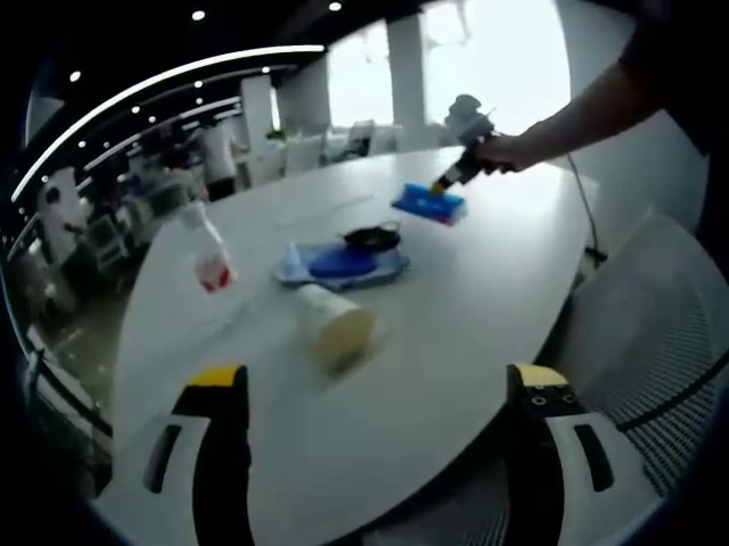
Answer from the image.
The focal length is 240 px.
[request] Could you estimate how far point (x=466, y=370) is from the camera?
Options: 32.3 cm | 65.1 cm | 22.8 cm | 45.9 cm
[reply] 22.8 cm
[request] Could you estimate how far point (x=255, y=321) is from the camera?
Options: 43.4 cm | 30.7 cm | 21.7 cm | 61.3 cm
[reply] 30.7 cm
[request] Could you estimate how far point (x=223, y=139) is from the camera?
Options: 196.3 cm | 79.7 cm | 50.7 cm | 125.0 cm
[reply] 196.3 cm
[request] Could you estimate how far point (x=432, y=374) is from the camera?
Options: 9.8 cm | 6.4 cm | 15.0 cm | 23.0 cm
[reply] 23.0 cm
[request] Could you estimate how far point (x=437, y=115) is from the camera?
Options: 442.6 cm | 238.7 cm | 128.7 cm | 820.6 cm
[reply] 238.7 cm
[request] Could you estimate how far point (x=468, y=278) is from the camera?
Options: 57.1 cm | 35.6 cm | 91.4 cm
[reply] 35.6 cm
